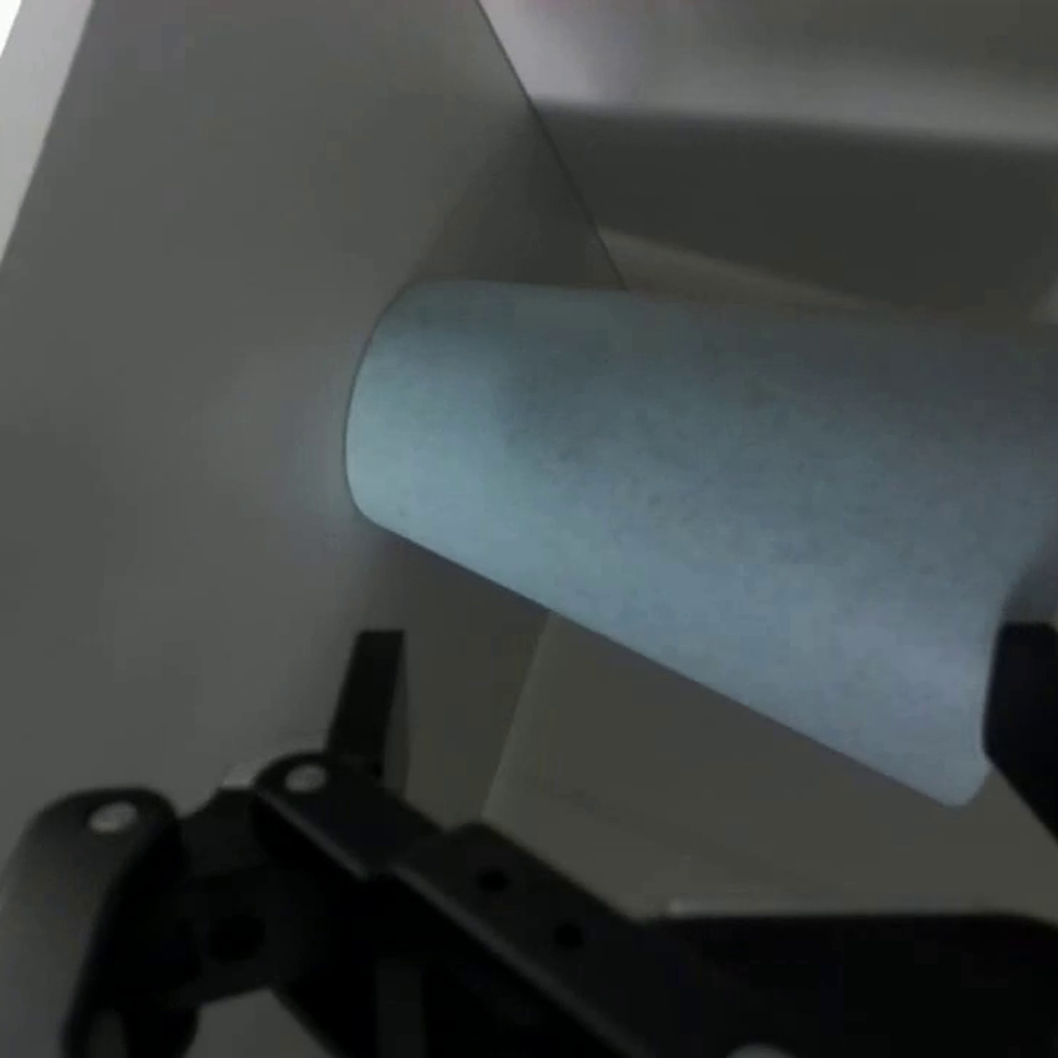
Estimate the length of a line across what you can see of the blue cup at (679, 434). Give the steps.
Actual size ~ 13.2 cm
Opposite edges: (380, 319), (1055, 580)
Size in pixels = sqrt((1055 - 380)**2 + (580 - 319)**2) = 724 px
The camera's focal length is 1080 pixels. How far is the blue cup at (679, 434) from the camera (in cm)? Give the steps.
Depth = focal length * actual size / size in pixels = 1080 * 13.2 / 724 = 19.7 cm
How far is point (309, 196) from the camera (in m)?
0.18
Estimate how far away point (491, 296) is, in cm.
22.0
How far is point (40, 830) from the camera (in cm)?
10.5
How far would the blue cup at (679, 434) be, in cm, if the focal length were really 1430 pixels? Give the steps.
Depth = focal length * actual size / size in pixels = 1430 * 13.2 / 724 = 26.1 cm
